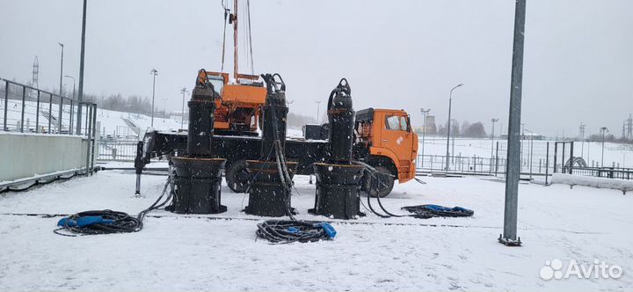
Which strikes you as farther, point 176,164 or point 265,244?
point 176,164

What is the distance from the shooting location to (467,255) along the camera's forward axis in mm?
6195

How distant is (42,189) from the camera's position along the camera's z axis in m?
11.3

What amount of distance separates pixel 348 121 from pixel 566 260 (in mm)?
4864

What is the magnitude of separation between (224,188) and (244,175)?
163 centimetres

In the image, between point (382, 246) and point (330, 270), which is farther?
point (382, 246)

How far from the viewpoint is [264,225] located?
7.12 metres

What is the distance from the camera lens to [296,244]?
6.47m

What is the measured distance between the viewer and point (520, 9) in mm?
6805

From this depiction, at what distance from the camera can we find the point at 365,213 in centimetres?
956

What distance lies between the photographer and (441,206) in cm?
1093

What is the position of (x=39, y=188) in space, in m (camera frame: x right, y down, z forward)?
(-7.39, 1.14, 11.43)

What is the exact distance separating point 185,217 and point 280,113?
289cm

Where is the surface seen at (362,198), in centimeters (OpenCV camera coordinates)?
(141, 160, 1311)

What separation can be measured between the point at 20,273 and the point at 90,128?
39.0 feet

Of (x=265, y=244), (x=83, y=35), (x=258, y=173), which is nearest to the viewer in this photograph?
(x=265, y=244)

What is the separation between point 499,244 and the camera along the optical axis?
22.8ft

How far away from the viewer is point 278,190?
879 centimetres

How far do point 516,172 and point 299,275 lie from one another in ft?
12.9

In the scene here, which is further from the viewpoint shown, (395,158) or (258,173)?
(395,158)

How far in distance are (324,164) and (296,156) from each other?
377 centimetres

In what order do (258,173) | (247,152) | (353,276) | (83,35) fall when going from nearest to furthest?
(353,276), (258,173), (247,152), (83,35)

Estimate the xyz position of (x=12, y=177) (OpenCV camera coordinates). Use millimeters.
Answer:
(-7278, 748, 10281)
